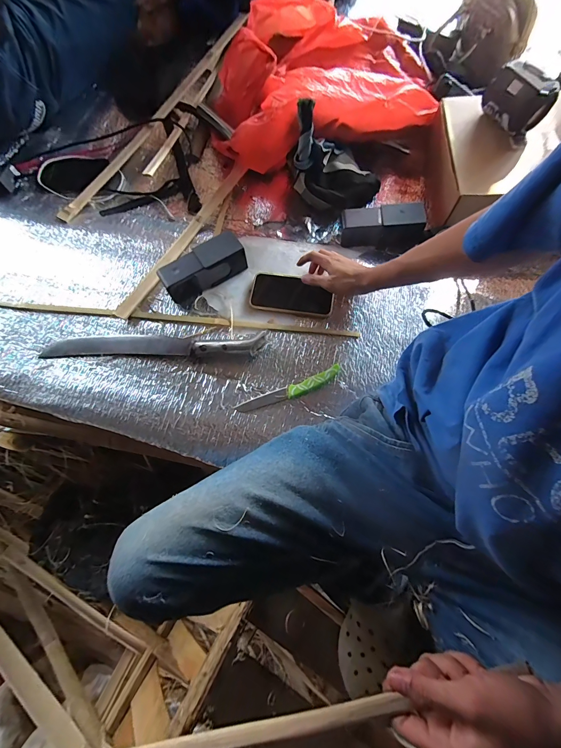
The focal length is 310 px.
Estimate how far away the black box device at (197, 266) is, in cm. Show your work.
Edges: (167, 293), (243, 246)
Physical size parallel to the image plane ~ 16.4 cm
Size in pixels = sqrt((243 - 167)**2 + (293 - 246)**2) = 89 px
Distance from the camera = focal length * physical size / size in pixels = 310 * 16.4 / 89 = 57.1 cm
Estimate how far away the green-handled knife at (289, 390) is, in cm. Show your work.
Edges: (238, 412), (340, 370)
Physical size parallel to the image plane ~ 18.5 cm
Size in pixels = sqrt((340 - 238)**2 + (412 - 370)**2) = 110 px
Distance from the camera = focal length * physical size / size in pixels = 310 * 18.5 / 110 = 52.1 cm
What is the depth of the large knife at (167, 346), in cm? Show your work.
Edges: (44, 349), (263, 343)
Physical size parallel to the image plane ~ 38.6 cm
Size in pixels = sqrt((263 - 44)**2 + (349 - 343)**2) = 219 px
Distance from the camera = focal length * physical size / size in pixels = 310 * 38.6 / 219 = 54.6 cm
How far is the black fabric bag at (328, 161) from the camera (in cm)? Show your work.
Edges: (297, 102), (376, 195)
Physical size parallel to the image plane ~ 23.5 cm
Size in pixels = sqrt((376 - 297)**2 + (195 - 102)**2) = 122 px
Distance from the camera = focal length * physical size / size in pixels = 310 * 23.5 / 122 = 59.7 cm
